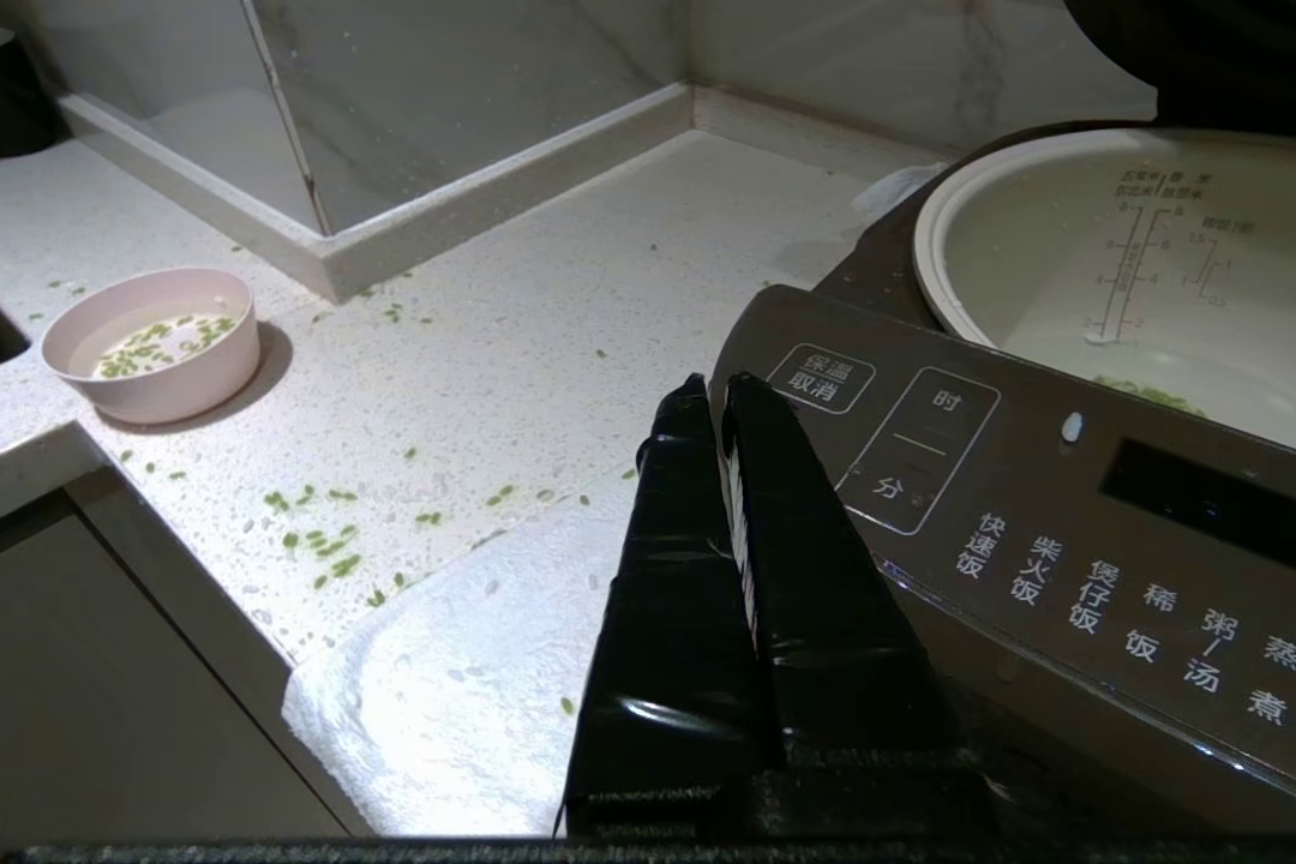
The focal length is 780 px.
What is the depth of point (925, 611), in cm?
14.9
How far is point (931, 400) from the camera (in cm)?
17.6
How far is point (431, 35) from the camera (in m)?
0.548
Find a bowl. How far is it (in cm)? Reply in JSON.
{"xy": [150, 346], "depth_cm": 51.0}
